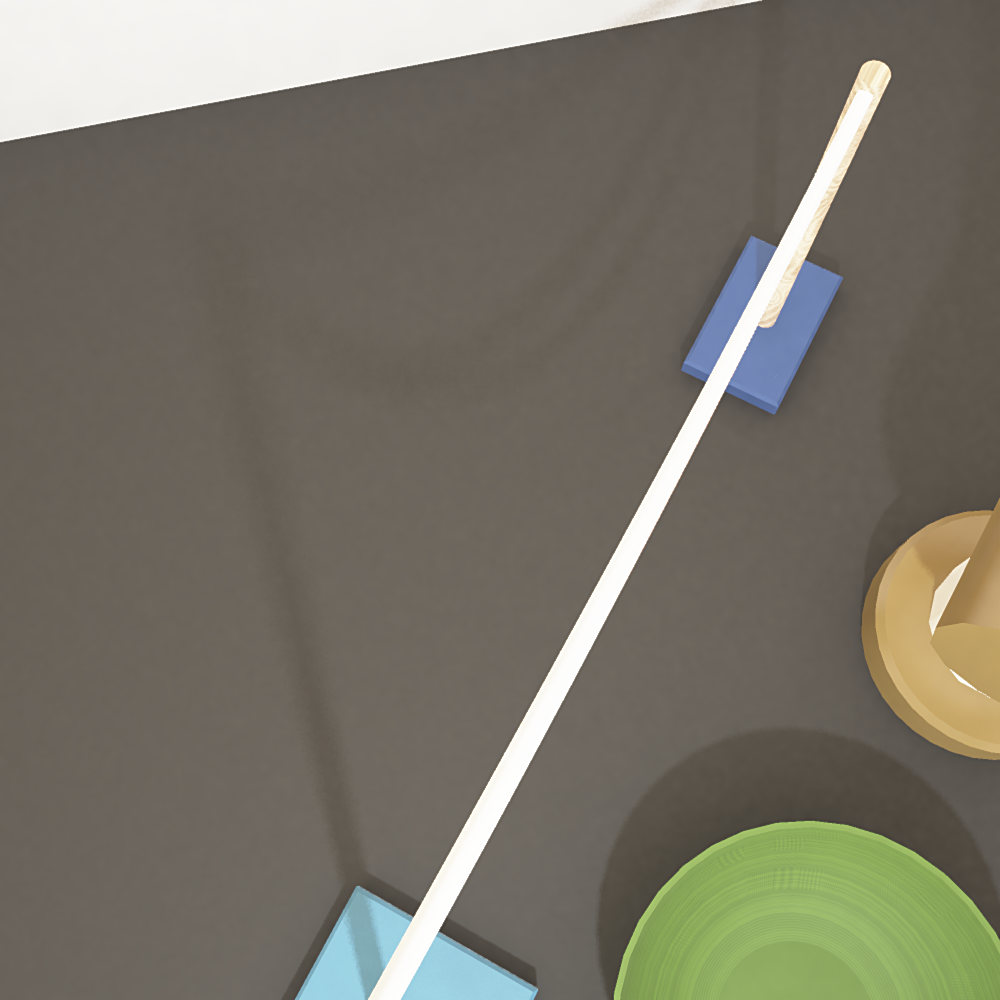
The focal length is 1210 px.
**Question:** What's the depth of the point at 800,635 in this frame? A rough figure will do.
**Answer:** 27 inches

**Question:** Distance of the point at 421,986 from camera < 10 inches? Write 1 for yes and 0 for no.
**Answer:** 0

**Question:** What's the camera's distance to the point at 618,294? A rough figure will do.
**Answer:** 29 inches

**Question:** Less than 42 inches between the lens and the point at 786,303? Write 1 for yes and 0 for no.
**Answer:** 1

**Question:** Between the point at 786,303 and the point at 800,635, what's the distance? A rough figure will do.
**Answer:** 8 inches

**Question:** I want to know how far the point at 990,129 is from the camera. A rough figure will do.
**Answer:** 31 inches

